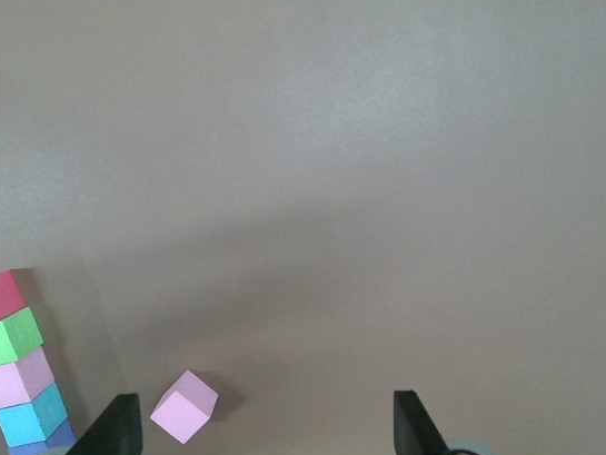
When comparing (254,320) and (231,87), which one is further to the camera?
(254,320)

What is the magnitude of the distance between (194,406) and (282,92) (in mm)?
440

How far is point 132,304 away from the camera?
625 millimetres

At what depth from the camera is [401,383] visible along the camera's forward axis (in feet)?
2.072

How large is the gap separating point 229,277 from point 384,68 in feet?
1.148

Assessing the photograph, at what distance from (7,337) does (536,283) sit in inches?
28.78

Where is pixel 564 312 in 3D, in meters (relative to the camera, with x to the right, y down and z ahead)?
(0.368, 0.119, 0.604)

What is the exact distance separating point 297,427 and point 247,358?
0.137 meters

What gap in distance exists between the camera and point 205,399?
0.608 m

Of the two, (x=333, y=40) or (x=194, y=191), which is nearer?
(x=333, y=40)

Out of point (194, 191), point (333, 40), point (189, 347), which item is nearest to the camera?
point (333, 40)

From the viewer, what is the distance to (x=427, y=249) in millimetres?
595

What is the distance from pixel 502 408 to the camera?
2.079 feet

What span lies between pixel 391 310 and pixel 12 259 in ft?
1.825

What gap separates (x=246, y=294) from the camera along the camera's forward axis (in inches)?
24.24

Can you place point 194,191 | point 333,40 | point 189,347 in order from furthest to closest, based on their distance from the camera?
point 189,347
point 194,191
point 333,40

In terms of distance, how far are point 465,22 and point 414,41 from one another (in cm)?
6.6

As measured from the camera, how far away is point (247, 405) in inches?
25.45

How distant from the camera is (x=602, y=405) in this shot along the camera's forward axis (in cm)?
62.7

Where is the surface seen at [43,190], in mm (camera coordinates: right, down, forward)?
(-365, -51, 598)

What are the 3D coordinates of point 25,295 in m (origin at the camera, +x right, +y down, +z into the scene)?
(-0.415, 0.101, 0.628)

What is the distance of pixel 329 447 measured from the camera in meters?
0.655

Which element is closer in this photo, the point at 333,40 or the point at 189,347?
the point at 333,40
